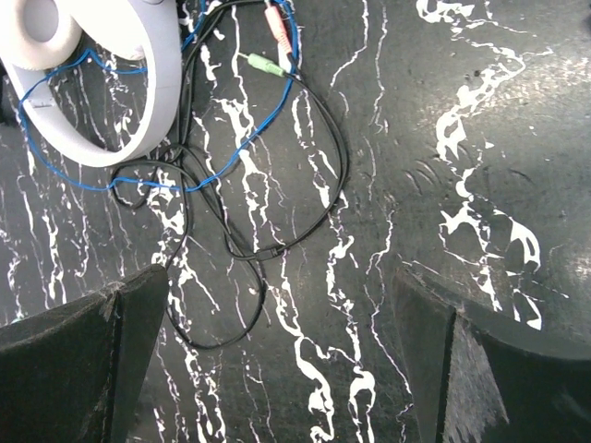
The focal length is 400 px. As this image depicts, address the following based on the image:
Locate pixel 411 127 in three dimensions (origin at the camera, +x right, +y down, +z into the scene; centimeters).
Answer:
(7.1, -5.7, 24.6)

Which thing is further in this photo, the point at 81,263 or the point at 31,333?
the point at 81,263

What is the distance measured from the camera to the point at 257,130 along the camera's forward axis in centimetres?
30.1

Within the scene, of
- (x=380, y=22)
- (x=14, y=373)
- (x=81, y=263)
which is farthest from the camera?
(x=81, y=263)

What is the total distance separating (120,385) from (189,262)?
0.264 metres

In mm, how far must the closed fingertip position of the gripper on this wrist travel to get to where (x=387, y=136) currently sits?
144

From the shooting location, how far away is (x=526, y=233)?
0.223m

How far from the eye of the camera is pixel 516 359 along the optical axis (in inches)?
2.61

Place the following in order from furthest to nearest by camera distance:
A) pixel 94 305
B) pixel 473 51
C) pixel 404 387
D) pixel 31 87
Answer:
pixel 31 87 > pixel 404 387 > pixel 473 51 > pixel 94 305

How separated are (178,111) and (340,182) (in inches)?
6.19

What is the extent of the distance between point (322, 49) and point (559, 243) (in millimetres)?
185

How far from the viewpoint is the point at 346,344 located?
296 mm

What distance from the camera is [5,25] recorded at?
0.337 meters

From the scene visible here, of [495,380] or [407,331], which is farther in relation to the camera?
[407,331]

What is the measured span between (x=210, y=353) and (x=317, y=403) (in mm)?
115

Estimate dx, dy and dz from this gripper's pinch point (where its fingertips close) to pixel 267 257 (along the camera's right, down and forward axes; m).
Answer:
(-0.015, 0.009, 0.162)

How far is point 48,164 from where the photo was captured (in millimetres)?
459

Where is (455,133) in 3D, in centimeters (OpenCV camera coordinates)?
(9.4, -5.2, 23.3)

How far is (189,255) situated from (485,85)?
27.0 cm

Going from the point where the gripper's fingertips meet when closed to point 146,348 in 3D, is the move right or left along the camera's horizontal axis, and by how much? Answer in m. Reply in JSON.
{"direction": "left", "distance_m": 0.041}

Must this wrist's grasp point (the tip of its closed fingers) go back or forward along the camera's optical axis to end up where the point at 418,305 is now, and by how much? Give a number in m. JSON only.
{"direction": "back", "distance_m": 0.032}

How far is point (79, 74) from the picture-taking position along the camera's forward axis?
0.403 meters

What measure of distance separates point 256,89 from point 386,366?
223 millimetres

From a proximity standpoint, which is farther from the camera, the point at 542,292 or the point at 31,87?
the point at 31,87

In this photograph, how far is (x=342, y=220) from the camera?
0.281 m

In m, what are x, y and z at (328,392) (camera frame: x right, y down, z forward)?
(0.026, 0.135, 0.312)

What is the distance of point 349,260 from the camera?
28.3cm
